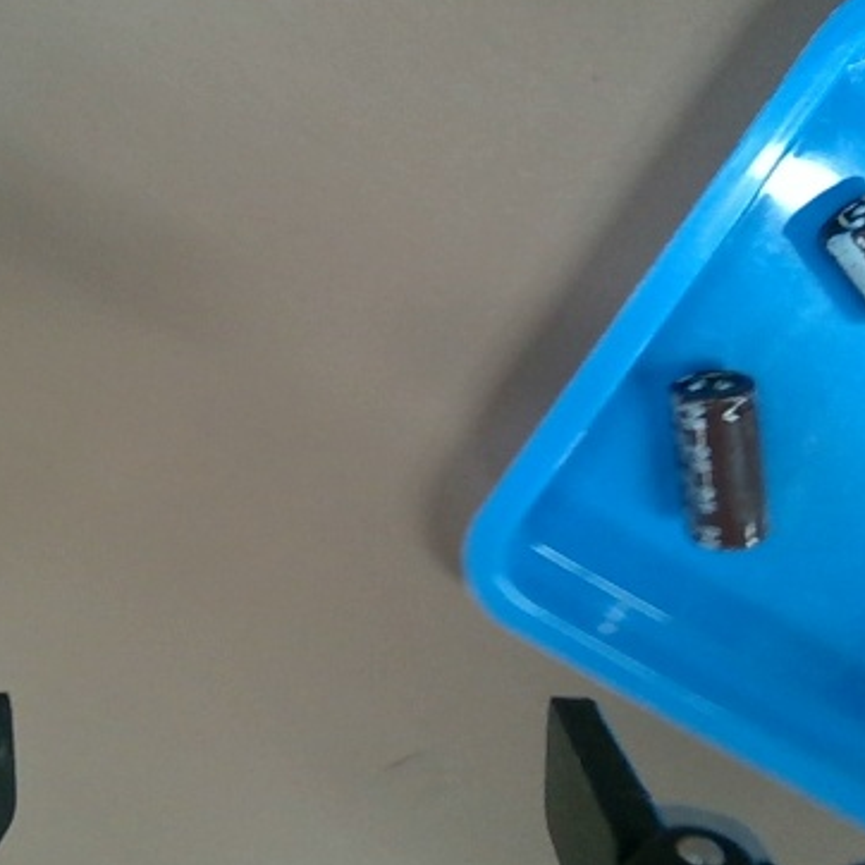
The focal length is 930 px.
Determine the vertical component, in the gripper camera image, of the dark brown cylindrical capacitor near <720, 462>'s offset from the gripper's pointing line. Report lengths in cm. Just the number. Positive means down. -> -2.6
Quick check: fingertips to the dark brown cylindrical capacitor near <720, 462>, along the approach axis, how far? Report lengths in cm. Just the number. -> 16.3
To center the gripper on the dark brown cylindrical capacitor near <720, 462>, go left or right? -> right
